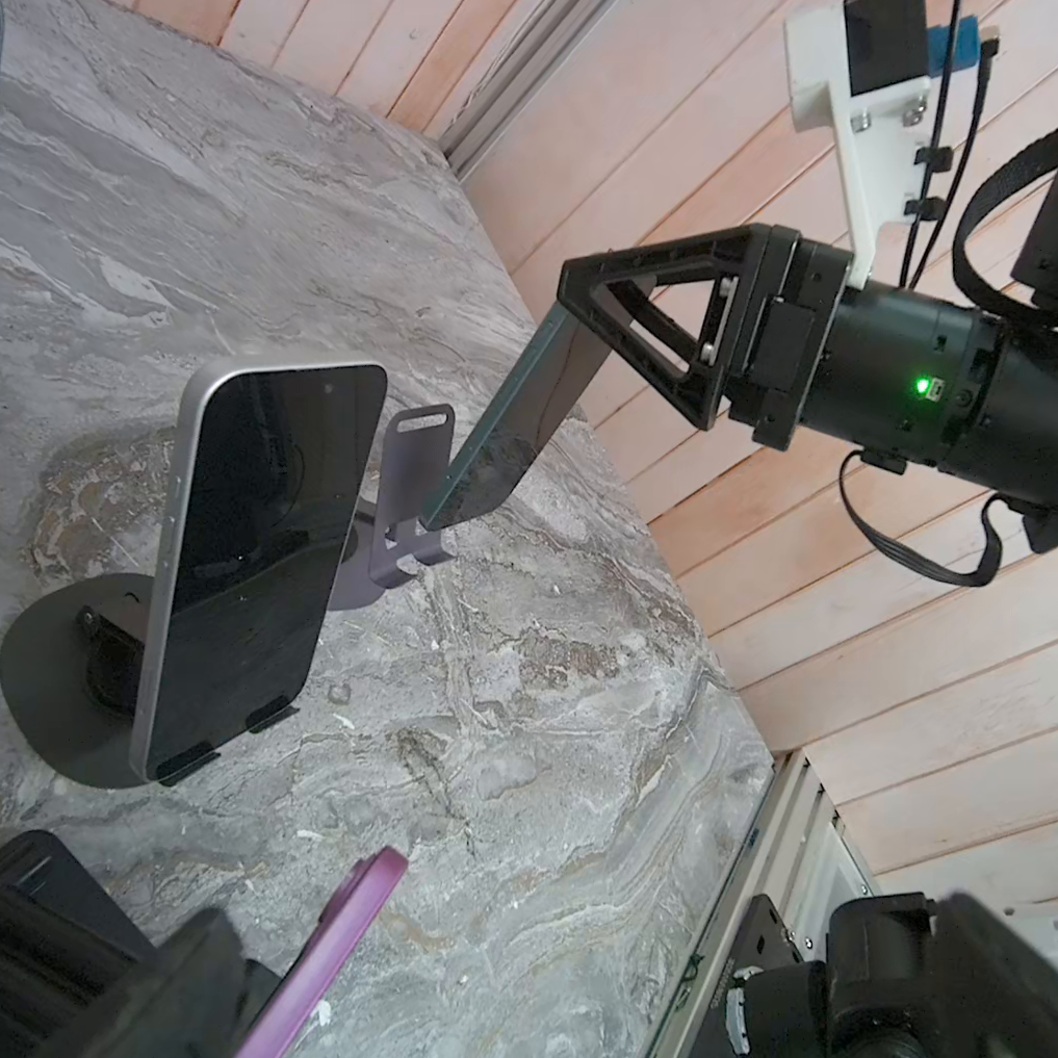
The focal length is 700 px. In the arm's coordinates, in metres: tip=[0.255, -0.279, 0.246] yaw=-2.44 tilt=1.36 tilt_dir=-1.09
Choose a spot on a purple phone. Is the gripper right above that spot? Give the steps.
Purple phone: at (339, 960)
Where the gripper would land: (284, 1039)
Offset right in the image ≈ 0.007 m
Offset up in the image ≈ 0.014 m
Image right, in the arm's axes = (cos(yaw), sin(yaw)) = (cos(-2.44), sin(-2.44)) = (-0.764, -0.645)
Image up, in the arm's axes = (-sin(yaw), cos(yaw)) = (0.645, -0.764)
Move = offset right × image right + offset up × image up = 0.007 × (-0.764, -0.645) + 0.014 × (0.645, -0.764) = (0.004, -0.015) m
Goal = tip + move = (0.255, -0.279) + (0.004, -0.015) = (0.259, -0.294) m
Distance to move = √(0.004² + (-0.015)²) = 0.016 m
Lined up (within 0.02 m)? 0.016 < 0.02, so yes
